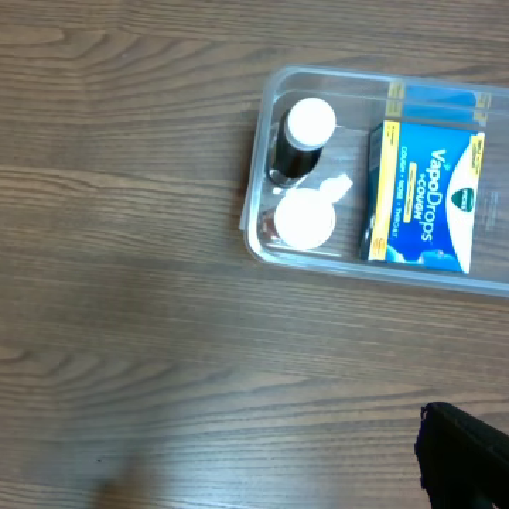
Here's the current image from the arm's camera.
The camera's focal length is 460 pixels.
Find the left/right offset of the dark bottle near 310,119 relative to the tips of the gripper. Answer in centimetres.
7.1 to the right

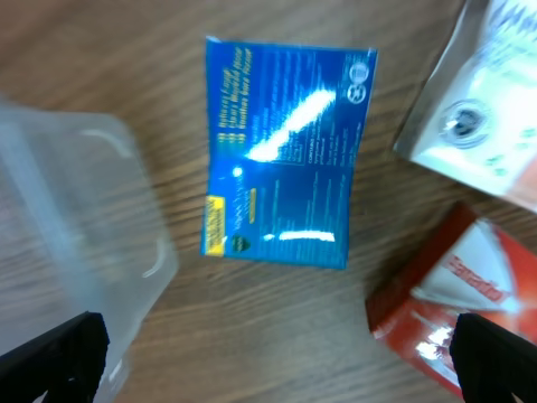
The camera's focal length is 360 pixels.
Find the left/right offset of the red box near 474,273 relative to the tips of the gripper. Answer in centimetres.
10.3 to the right

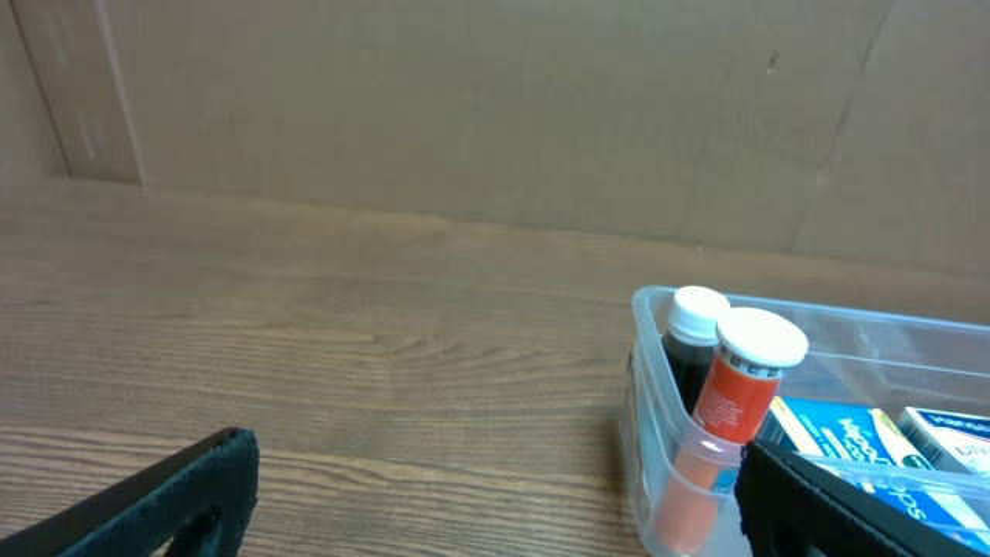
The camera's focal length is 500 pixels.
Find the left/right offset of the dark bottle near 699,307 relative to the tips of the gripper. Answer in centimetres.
10.7 to the right

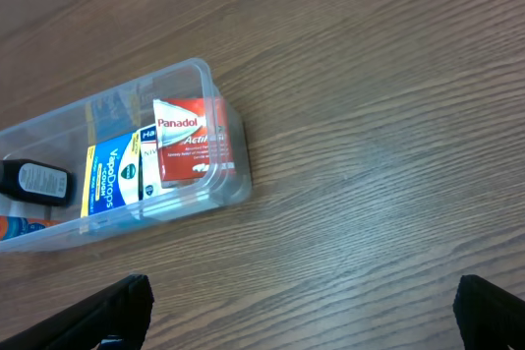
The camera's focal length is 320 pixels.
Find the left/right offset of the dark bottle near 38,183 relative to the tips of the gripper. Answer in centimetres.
32.2 to the left

